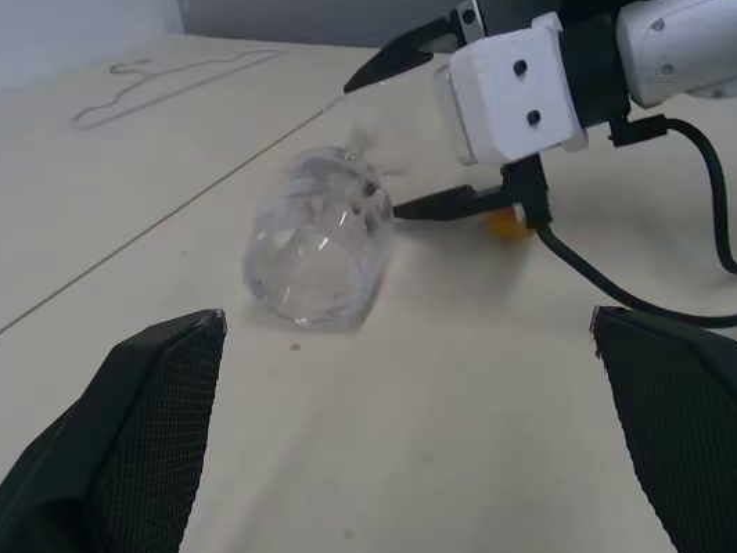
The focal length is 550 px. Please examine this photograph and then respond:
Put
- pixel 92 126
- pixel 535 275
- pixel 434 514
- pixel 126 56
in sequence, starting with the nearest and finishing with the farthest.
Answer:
pixel 434 514, pixel 535 275, pixel 92 126, pixel 126 56

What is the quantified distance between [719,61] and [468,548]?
21.2cm

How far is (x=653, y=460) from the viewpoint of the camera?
0.275 feet

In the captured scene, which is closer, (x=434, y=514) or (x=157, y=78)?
(x=434, y=514)

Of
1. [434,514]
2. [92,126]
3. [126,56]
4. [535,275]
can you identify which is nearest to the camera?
[434,514]

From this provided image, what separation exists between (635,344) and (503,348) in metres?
0.158

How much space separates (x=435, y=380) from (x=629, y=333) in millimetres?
147

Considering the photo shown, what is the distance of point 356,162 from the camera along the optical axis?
28.2 cm

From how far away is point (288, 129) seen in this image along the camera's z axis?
46.2cm

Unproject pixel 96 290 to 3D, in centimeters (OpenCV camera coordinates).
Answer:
(-14.8, 0.8, 29.5)

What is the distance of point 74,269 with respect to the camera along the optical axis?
312 mm

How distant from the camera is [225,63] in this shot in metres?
0.628

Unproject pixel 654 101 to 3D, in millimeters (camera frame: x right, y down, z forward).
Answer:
(124, -76, 237)

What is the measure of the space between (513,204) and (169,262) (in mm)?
191

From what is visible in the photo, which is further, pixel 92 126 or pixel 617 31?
pixel 92 126

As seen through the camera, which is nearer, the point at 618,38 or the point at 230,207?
the point at 618,38

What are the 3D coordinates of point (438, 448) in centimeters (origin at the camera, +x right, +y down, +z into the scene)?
(2.6, 6.5, 20.5)

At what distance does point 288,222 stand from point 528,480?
0.479 ft

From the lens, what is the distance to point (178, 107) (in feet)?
1.709

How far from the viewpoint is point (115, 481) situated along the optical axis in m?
0.061

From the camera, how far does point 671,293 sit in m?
0.266

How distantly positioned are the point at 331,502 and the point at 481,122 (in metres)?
0.153

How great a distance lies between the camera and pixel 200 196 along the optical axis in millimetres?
379
